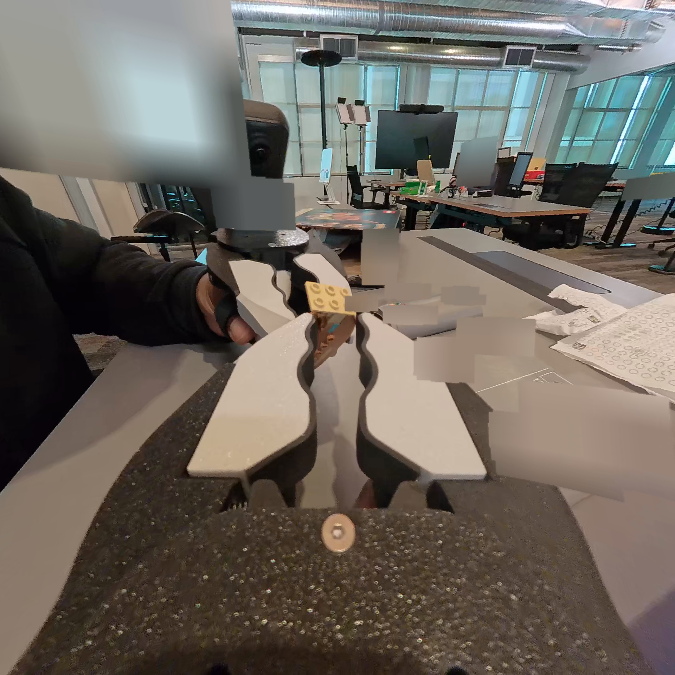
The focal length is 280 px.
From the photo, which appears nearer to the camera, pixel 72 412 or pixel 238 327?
pixel 238 327

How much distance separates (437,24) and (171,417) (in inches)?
238.42

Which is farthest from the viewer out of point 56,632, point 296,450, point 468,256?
point 468,256

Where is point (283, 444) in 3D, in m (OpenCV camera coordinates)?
(-0.013, 0.026, 0.069)

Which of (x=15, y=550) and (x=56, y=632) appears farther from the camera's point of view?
(x=15, y=550)

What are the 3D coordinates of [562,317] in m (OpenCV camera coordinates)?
(0.259, -0.023, 0.327)

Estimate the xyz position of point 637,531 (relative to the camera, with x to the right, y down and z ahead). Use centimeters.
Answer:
(16.6, 10.8, 15.7)

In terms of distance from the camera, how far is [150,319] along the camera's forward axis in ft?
1.00

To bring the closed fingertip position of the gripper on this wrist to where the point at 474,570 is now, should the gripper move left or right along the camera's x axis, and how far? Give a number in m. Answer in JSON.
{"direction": "right", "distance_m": 0.022}

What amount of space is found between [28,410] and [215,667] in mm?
286

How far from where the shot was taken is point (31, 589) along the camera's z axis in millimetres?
139

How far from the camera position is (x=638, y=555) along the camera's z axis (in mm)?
148

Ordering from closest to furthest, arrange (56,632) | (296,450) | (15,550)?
(56,632) < (296,450) < (15,550)

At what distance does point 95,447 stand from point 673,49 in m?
8.30

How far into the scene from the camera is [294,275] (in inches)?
7.98

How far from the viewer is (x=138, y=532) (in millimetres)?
53

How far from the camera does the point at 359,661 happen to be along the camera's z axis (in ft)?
0.12

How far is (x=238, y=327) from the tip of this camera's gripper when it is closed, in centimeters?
7.8

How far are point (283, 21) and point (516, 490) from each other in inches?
227.14

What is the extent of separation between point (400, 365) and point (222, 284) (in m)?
0.13

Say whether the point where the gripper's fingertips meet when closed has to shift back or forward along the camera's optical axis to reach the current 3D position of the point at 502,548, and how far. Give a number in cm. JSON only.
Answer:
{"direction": "back", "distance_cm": 9.6}

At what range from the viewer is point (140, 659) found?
0.04 metres

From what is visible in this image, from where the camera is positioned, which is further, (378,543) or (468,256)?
(468,256)

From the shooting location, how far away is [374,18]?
12.661 ft

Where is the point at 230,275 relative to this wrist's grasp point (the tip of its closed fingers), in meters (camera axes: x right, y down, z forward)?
(-0.068, -0.030, 0.036)

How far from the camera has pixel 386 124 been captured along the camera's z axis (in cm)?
490.4
